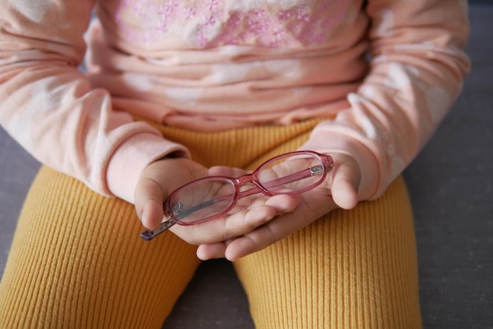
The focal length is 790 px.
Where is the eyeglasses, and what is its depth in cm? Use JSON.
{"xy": [239, 187], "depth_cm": 50.4}
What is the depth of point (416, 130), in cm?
55.4
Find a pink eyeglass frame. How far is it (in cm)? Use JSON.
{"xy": [246, 193], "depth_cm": 50.3}
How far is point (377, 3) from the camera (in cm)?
57.1
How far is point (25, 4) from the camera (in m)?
0.536
